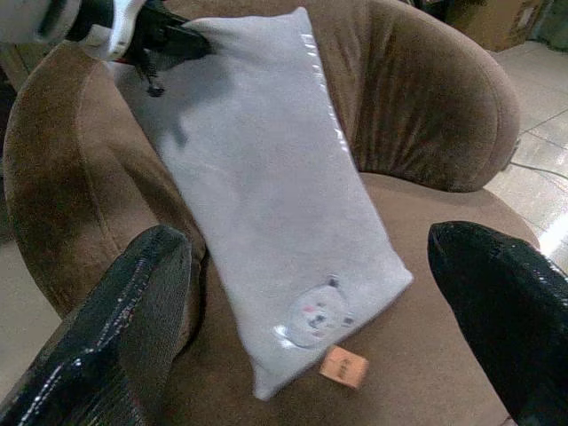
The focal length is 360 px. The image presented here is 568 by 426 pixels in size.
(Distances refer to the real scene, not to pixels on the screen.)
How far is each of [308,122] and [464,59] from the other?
0.368m

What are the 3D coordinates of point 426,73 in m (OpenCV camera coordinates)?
(0.260, -0.249, 0.652)

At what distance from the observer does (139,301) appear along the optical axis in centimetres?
6.7

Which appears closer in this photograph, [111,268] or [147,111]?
[111,268]

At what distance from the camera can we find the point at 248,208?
440mm

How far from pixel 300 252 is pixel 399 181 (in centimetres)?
37.3

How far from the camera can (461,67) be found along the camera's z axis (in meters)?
0.632

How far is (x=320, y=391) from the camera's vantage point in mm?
437

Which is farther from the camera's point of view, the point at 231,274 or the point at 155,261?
the point at 231,274

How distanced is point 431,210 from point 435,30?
0.326 m

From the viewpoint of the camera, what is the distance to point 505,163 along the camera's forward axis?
66.4cm

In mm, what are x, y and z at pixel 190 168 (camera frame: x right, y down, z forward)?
(-109, -48, 417)

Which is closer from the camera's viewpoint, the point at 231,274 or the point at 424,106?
the point at 231,274

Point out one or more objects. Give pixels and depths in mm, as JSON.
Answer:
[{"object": "pillow", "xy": [274, 203], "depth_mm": 449}, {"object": "orange tag", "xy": [345, 366], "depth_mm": 450}]

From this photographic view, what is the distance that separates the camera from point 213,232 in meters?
0.432

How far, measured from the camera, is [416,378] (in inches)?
17.31

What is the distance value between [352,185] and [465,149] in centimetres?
31.3

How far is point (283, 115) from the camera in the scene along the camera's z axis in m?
0.445
